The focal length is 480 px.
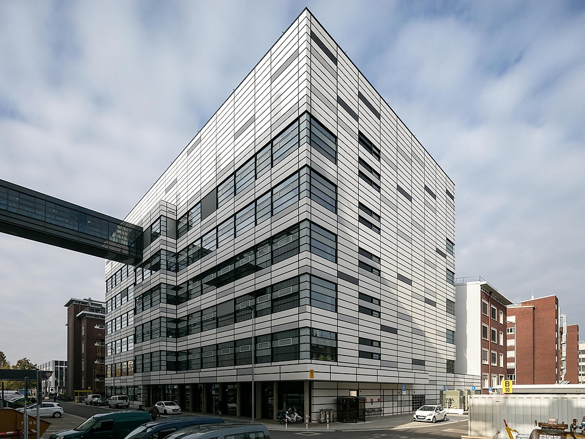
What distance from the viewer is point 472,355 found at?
241 feet

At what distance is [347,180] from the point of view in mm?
45684

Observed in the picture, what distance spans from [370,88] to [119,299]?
52.6 m

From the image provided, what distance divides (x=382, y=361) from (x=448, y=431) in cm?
1508

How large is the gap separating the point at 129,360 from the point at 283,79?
4832cm

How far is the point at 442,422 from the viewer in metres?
43.2

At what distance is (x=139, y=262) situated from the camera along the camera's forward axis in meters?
69.5

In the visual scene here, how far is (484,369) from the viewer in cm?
7484

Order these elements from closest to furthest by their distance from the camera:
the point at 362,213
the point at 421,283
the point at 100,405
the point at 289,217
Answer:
the point at 289,217
the point at 362,213
the point at 421,283
the point at 100,405

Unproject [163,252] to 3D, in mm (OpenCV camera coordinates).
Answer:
(-16800, 4227, 62794)

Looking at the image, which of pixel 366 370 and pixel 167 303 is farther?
pixel 167 303

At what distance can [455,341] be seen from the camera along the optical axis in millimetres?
75243

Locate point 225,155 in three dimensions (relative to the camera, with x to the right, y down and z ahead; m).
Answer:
(-7.43, -7.11, 53.29)

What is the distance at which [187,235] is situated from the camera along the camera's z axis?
198 feet

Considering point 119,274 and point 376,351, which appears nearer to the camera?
point 376,351

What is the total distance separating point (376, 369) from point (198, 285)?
882 inches

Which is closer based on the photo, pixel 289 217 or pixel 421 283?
pixel 289 217

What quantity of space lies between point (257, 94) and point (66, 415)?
39740 mm

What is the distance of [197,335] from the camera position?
54.9 metres

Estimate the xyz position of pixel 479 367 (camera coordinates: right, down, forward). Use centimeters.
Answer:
(2848, 2261, 7275)

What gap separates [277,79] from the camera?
45.3m

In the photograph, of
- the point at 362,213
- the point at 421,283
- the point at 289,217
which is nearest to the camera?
the point at 289,217

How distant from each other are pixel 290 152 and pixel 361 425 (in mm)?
23393
